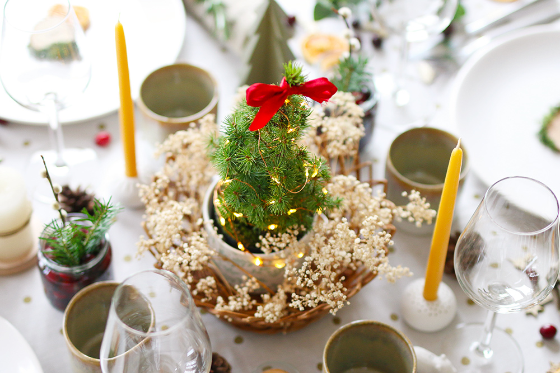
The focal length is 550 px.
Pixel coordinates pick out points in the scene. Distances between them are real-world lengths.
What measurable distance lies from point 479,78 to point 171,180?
58 cm

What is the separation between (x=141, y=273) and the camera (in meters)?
0.58

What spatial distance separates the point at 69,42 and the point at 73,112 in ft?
0.75

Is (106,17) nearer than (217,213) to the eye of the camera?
No

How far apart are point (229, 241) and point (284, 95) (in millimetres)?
242

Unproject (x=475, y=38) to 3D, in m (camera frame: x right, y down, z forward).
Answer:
(0.39, -0.30, 1.11)

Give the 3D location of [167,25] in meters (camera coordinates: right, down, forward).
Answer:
(-0.22, -0.32, 1.09)

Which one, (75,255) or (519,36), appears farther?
(519,36)

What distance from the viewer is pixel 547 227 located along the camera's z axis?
1.79 feet

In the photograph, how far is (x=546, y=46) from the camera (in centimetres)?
104

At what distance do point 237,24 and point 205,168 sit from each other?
39 centimetres

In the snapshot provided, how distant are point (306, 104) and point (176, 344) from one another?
0.94 feet

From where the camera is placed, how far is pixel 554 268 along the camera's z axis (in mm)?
585

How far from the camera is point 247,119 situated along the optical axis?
61cm

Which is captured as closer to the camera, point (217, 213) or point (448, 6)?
point (217, 213)

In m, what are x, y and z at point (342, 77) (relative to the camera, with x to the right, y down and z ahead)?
(0.10, -0.18, 0.89)

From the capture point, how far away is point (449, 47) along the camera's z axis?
43.1 inches

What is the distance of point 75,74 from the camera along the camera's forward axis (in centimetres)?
78

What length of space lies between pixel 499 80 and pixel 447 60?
12 centimetres

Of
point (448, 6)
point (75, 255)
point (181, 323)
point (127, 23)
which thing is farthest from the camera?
point (127, 23)

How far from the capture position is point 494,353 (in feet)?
2.44

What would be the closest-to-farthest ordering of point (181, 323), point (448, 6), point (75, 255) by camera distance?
point (181, 323) < point (75, 255) < point (448, 6)

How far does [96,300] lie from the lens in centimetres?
69
